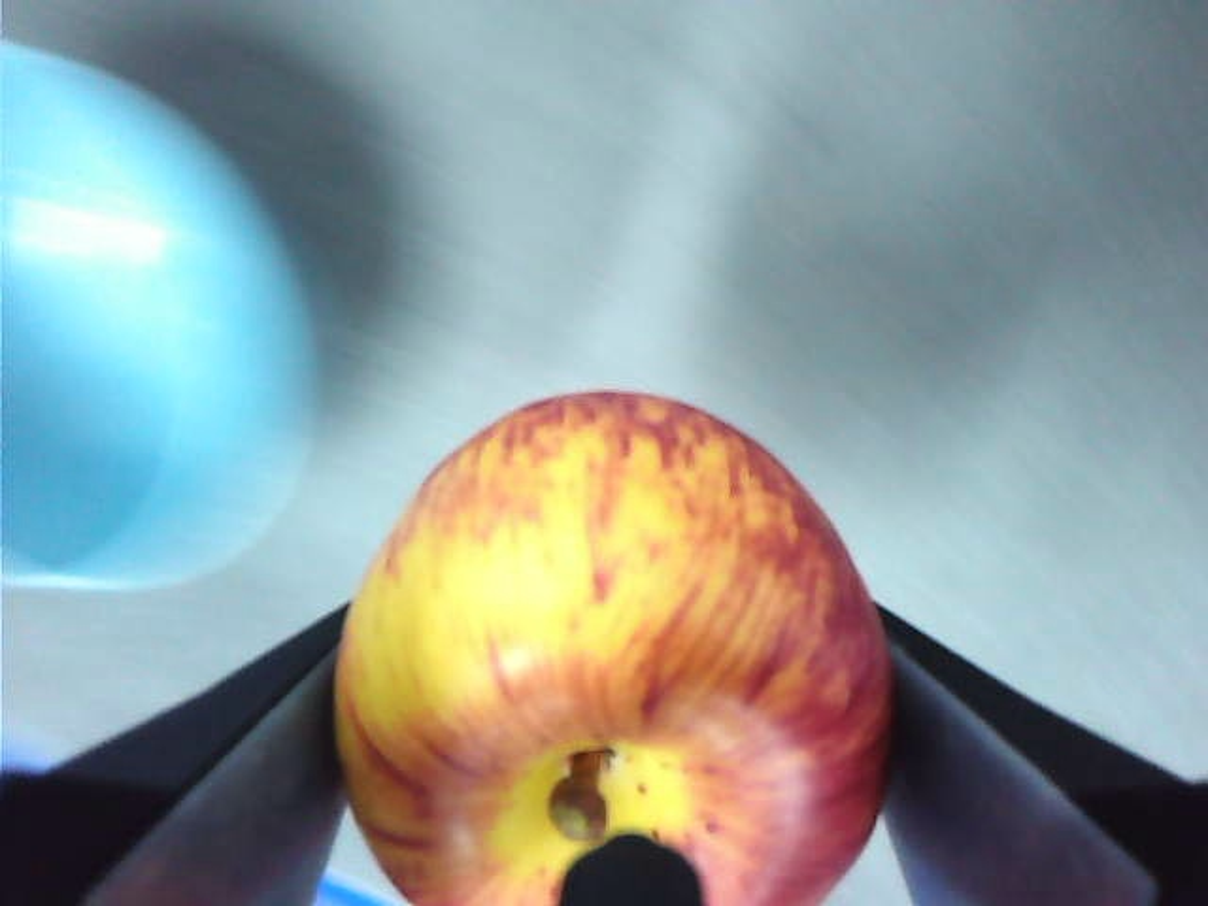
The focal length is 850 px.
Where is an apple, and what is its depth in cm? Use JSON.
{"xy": [614, 633], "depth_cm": 8.4}
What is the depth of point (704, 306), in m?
0.216
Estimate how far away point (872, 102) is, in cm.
20.0
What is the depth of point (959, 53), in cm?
19.5
